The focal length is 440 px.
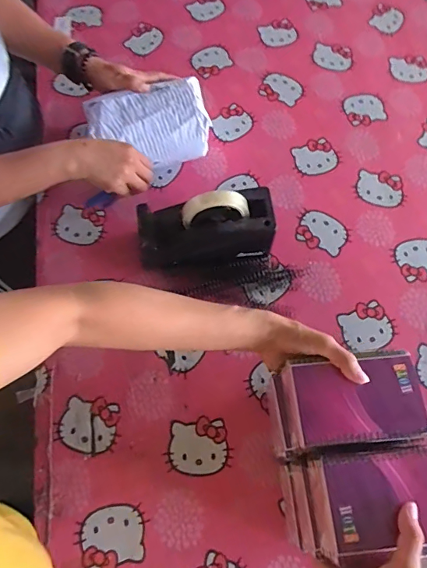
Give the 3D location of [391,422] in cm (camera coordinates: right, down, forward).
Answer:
(18.2, 14.2, 44.4)

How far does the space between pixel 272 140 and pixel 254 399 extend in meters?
0.481

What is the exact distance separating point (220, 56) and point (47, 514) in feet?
2.864

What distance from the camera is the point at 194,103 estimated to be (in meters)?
0.684

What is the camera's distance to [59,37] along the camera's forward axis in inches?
28.77

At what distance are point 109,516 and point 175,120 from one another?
0.575 meters

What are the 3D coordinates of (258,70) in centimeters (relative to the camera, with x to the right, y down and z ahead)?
(9.2, -43.9, 89.2)

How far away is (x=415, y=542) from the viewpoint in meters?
0.384

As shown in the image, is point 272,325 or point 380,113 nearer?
point 272,325

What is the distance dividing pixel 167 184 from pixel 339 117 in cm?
36.3

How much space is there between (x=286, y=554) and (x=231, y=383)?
0.731 ft

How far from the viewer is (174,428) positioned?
606mm

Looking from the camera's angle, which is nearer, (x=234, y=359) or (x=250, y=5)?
(x=234, y=359)

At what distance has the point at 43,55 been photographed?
72.4 centimetres

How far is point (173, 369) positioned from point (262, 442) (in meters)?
0.161

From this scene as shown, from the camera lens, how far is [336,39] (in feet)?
3.067

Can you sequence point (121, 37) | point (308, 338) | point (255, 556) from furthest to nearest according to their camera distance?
point (121, 37)
point (255, 556)
point (308, 338)

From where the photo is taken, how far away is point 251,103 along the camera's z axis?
856 mm

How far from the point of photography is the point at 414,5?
1.015 metres

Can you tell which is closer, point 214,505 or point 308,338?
point 308,338

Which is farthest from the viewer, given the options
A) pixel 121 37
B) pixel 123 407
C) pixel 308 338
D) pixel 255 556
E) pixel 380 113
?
pixel 121 37

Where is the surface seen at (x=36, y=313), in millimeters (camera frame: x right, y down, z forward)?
(-156, 26, 383)

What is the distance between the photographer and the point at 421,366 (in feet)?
2.130
